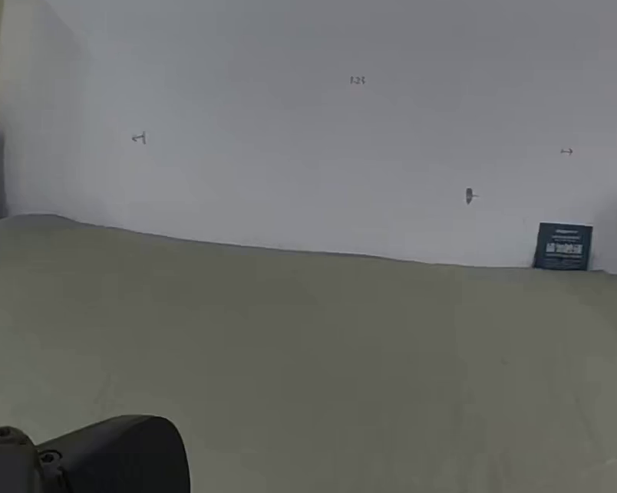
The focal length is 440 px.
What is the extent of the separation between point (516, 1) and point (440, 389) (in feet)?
3.321

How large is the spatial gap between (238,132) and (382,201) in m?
0.445

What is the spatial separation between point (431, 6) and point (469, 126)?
34.5 centimetres

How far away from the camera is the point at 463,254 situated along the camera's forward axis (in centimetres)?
117.2

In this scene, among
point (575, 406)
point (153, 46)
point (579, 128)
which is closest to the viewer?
point (575, 406)

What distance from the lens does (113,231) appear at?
1236mm

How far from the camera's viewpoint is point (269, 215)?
1.238 meters

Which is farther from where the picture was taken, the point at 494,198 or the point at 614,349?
the point at 494,198

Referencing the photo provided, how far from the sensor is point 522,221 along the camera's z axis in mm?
1116

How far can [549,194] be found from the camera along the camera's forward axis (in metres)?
1.081

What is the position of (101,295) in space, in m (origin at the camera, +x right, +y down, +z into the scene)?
(-0.417, 0.100, 0.828)

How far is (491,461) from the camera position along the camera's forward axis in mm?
438

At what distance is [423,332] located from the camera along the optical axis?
74.4 centimetres

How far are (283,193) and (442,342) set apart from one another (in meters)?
0.664

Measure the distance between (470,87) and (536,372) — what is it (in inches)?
30.55

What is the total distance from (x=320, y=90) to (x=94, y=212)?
82.5 centimetres

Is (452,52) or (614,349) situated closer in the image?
(614,349)

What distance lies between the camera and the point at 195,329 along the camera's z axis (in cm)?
74.0

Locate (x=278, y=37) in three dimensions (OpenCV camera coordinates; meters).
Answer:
(-0.106, -0.554, 1.102)

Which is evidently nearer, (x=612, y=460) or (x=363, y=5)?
(x=612, y=460)

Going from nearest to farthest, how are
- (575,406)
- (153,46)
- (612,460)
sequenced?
1. (612,460)
2. (575,406)
3. (153,46)

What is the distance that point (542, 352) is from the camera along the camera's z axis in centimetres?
64.9

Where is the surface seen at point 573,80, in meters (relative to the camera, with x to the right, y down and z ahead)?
(0.710, -0.463, 0.978)
